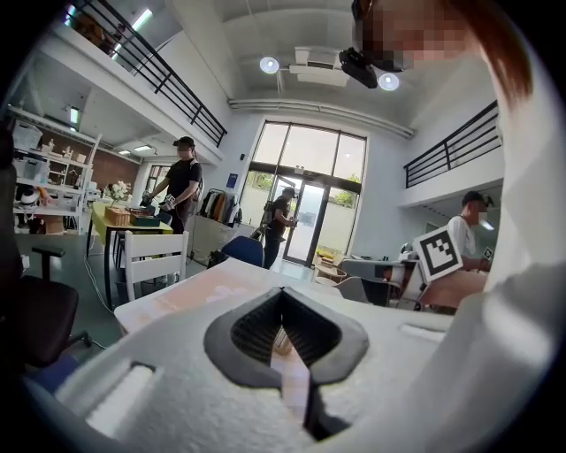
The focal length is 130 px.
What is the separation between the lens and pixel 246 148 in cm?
388.4

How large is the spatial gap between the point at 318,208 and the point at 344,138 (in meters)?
2.535

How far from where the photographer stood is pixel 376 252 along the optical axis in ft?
10.529

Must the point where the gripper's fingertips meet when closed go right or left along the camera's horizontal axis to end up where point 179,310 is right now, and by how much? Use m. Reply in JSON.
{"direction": "left", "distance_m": 0.303}

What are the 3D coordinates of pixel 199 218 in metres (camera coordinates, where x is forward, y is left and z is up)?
(3.016, 2.067, 0.096)

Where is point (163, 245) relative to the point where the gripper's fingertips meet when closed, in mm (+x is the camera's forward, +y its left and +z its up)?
(443, 627, -65)

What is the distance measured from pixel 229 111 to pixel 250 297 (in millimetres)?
5771

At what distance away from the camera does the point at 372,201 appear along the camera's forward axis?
328.6 cm

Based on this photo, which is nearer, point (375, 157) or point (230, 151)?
point (375, 157)

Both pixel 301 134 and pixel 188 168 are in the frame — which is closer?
pixel 188 168

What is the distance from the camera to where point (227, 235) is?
282.9cm

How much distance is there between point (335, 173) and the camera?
3710mm

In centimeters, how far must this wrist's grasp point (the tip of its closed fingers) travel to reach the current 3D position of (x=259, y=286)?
55.0

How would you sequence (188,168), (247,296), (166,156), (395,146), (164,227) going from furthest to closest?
(166,156)
(395,146)
(188,168)
(164,227)
(247,296)

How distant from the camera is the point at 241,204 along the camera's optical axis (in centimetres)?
412.4

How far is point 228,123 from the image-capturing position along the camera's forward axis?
13.207ft

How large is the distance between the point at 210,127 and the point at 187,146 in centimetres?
298.4

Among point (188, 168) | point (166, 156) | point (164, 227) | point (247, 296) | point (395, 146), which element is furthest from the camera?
point (166, 156)

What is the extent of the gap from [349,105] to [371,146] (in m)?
1.461

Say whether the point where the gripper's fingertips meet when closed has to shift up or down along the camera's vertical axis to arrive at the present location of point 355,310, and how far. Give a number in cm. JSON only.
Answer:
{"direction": "down", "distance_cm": 35.8}

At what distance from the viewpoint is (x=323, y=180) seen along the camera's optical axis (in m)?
3.727

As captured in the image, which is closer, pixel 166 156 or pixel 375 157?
pixel 375 157

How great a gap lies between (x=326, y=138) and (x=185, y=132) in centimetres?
405.8

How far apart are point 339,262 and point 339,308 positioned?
97.20 inches

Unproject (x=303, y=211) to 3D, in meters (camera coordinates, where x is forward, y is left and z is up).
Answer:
(3.840, -0.618, 0.320)

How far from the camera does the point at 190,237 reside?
298.8 centimetres

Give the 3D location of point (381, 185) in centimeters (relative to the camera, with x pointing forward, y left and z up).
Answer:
(324.8, -284.1, 107.7)
